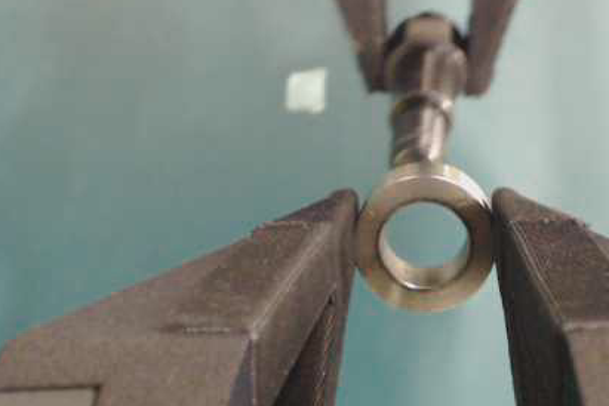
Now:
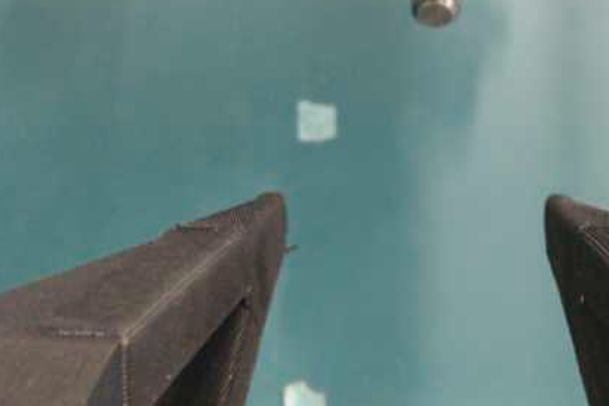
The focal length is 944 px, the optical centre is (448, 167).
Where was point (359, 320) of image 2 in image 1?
out of view
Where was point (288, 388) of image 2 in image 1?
out of view
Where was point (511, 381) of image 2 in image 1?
out of view
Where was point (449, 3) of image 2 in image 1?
moved
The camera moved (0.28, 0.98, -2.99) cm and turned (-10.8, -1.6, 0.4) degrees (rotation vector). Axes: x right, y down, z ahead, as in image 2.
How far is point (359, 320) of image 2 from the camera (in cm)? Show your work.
Same point in image 1: out of view, so can't triangulate
Estimated depth ≈ 26.0 cm
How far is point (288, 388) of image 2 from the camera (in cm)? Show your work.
Same point in image 1: out of view, so can't triangulate
Estimated depth ≈ 25.1 cm
